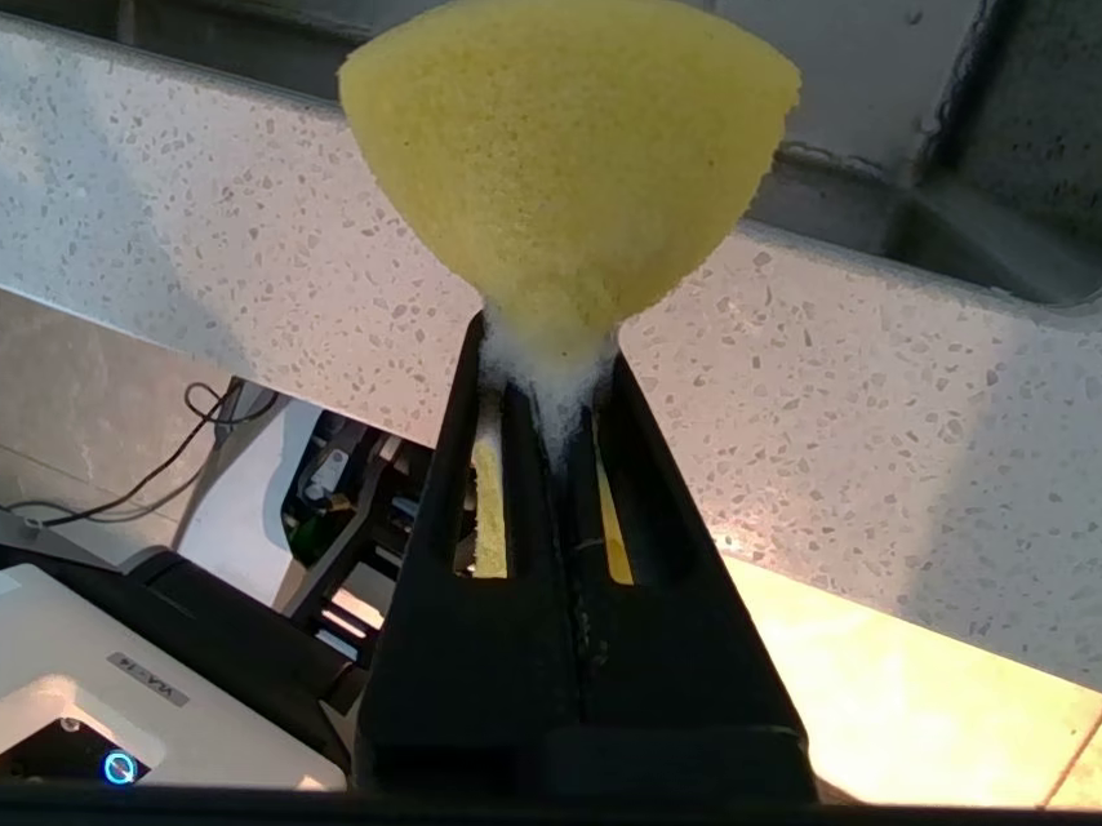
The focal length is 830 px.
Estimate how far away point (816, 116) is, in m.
0.42
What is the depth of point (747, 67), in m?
0.10
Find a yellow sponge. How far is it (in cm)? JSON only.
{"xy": [567, 111], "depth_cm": 9.7}
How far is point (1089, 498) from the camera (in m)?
0.23
